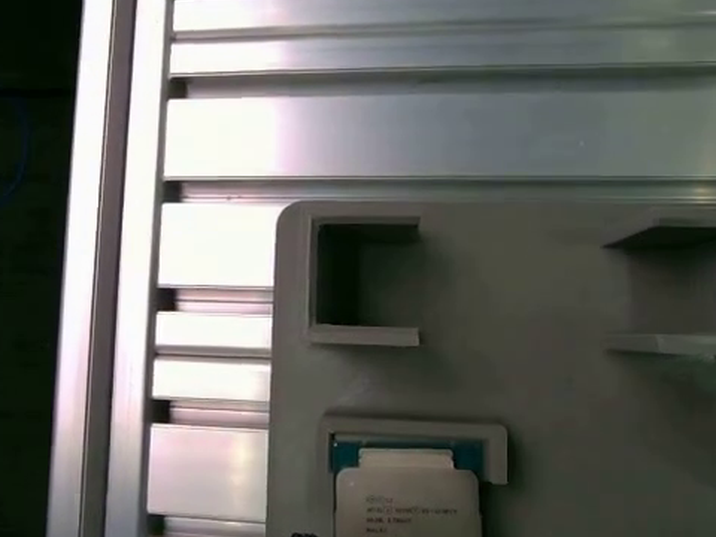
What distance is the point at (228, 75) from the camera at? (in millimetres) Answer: 208 mm
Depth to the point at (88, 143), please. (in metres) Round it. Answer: 0.20 m
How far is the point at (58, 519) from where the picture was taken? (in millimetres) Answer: 197 mm
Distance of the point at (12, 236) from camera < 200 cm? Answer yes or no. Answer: Yes
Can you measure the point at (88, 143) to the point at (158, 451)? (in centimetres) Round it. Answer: 11 cm
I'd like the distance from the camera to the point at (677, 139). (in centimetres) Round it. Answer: 21 cm
